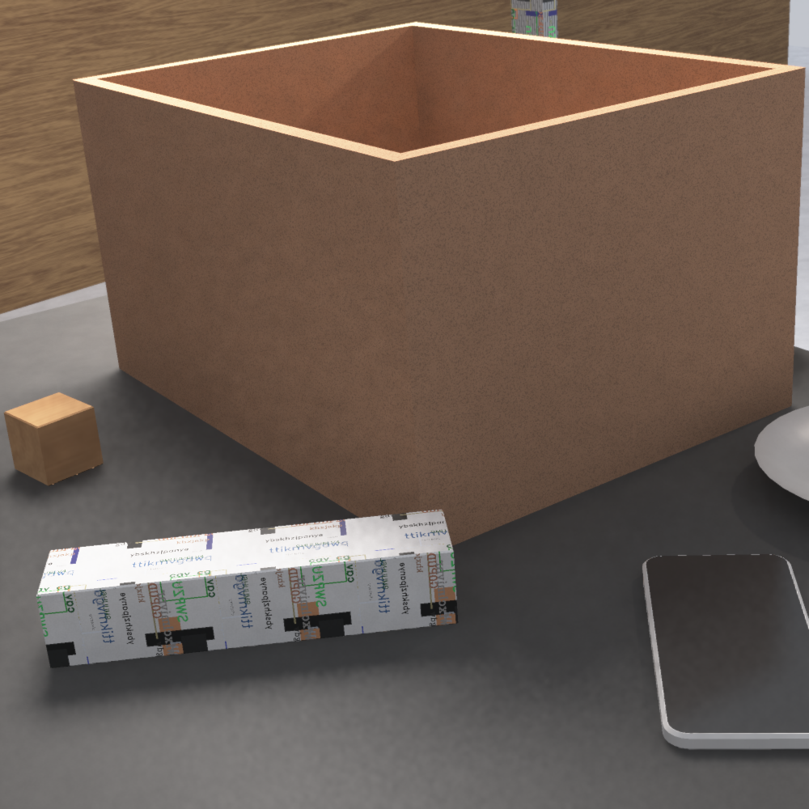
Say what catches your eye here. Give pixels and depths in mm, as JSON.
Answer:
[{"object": "phone", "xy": [729, 651], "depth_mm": 641}, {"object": "box", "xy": [247, 588], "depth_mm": 676}]

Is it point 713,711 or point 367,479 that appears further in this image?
point 367,479

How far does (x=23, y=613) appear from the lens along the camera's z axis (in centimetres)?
73.5

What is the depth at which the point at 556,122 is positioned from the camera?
0.732 m

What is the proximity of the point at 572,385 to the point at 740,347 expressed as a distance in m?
0.140

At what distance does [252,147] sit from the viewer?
2.593 ft

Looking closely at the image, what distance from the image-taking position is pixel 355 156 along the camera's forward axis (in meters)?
0.703

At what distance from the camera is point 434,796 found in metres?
0.574

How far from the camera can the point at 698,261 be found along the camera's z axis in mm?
822

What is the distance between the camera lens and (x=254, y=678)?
0.663m

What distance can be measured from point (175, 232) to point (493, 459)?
28.3 centimetres

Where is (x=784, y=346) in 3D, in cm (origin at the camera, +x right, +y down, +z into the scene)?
(24.4, -3.7, 89.1)

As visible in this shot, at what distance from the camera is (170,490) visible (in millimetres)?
861

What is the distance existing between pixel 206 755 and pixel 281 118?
23.52 inches

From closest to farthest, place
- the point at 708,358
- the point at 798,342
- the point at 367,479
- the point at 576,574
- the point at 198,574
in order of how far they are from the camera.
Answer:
the point at 198,574, the point at 576,574, the point at 367,479, the point at 708,358, the point at 798,342

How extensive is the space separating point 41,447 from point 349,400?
0.218 m

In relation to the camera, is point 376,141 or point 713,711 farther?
point 376,141

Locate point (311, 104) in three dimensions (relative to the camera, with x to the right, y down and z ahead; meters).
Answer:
(-0.073, -0.235, 1.087)
